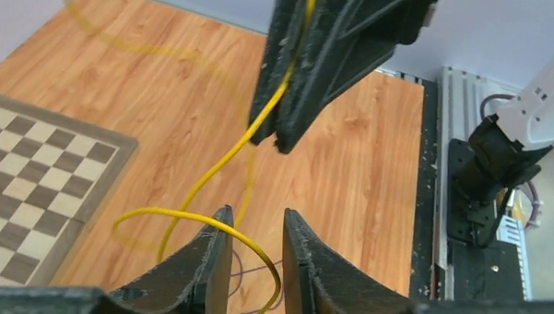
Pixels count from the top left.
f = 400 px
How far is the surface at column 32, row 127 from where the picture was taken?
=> 542 millimetres
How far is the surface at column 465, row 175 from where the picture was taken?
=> 616 millimetres
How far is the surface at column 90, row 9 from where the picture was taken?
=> 760 millimetres
